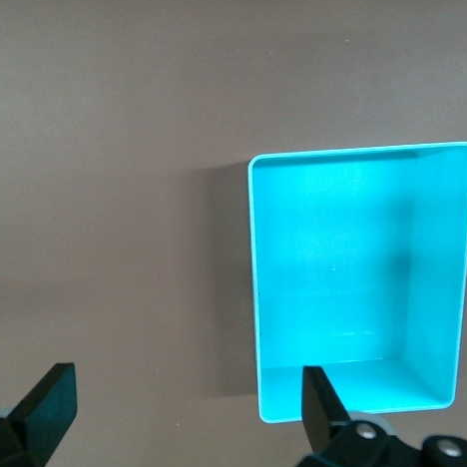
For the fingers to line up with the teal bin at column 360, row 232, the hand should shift 206 mm right.
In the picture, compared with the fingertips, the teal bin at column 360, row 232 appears higher.
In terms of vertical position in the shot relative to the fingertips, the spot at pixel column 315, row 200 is further up.
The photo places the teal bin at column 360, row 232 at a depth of 518 mm.
